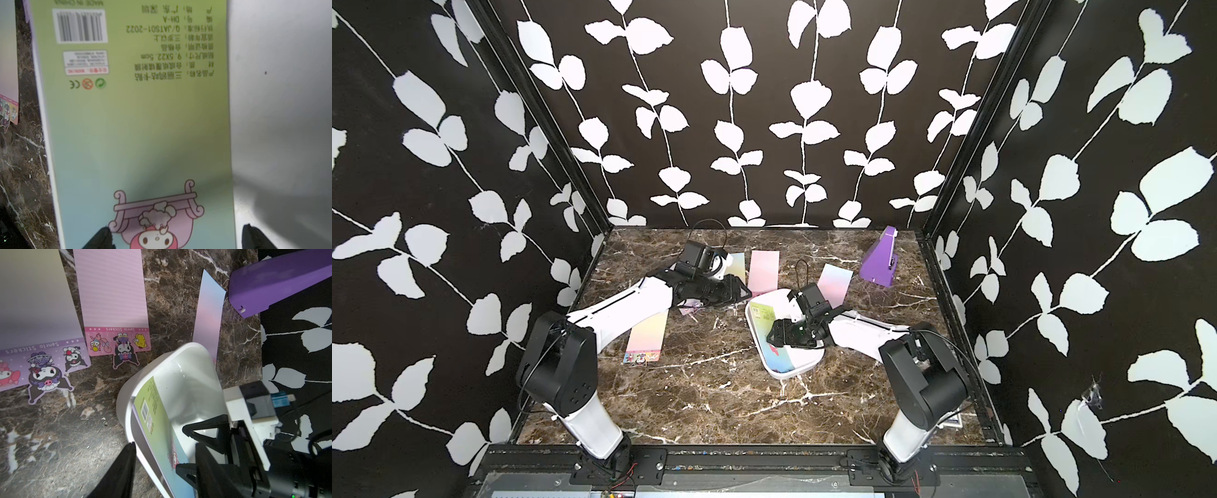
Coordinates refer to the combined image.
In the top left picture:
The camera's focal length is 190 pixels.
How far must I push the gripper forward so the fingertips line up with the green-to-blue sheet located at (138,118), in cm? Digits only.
2.3
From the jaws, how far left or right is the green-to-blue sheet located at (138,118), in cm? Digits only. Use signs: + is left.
2.0
